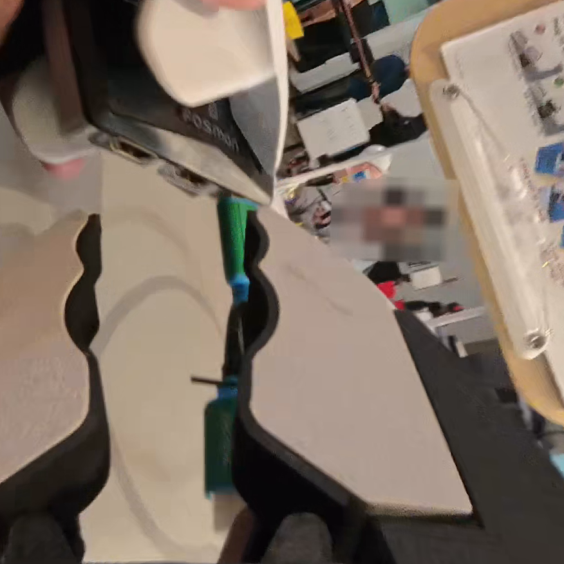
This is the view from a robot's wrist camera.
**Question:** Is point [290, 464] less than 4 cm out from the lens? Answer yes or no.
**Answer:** No

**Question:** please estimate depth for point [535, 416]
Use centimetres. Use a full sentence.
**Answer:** By my estimate, point [535, 416] is 152.8 cm from the camera.

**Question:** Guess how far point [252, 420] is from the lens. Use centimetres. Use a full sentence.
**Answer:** Point [252, 420] sits 7.5 cm from the camera.

